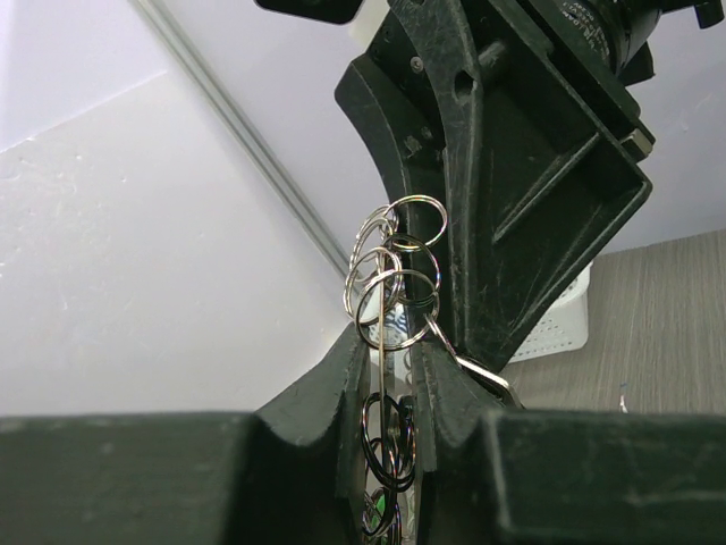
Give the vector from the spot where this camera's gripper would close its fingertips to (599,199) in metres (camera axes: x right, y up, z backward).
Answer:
(0.067, 0.042, -0.001)

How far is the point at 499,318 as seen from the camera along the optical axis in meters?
0.129

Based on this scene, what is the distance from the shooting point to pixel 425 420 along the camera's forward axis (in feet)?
0.250

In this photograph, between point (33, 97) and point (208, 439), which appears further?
point (33, 97)

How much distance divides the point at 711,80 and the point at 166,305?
31.23 inches

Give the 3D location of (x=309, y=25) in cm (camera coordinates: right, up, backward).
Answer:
(-7.9, 36.9, -73.9)

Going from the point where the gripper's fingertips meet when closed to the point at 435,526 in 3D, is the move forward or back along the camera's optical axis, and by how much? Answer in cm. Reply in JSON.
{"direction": "back", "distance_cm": 8.8}

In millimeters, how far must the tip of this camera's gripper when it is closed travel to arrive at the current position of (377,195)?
754

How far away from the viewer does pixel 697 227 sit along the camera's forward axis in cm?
64.9

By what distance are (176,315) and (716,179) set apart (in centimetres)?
79.1

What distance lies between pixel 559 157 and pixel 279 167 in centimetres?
84.2

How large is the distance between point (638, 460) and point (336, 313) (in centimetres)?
98.3

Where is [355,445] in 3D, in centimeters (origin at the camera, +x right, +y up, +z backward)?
(-0.1, -3.2, -9.0)

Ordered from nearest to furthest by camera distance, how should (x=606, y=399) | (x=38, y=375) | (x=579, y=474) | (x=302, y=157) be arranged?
(x=579, y=474) < (x=606, y=399) < (x=38, y=375) < (x=302, y=157)

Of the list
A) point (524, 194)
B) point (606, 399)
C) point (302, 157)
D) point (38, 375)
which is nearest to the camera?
point (524, 194)

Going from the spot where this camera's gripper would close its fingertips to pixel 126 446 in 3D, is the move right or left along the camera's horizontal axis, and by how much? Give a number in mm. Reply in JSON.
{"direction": "left", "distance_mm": 24}

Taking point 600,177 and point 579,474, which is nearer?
point 579,474

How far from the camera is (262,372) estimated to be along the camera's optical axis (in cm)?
86.6

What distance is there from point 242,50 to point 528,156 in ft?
2.595

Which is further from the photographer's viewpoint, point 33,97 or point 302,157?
point 302,157

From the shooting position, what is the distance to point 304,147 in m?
0.891

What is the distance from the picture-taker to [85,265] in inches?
27.76

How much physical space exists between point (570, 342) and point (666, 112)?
311mm

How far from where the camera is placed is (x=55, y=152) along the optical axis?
2.299 feet

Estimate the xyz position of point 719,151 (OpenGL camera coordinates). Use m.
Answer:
(0.448, 0.152, -0.581)

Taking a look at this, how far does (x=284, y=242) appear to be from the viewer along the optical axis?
0.949 meters

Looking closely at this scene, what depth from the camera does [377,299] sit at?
0.154 metres
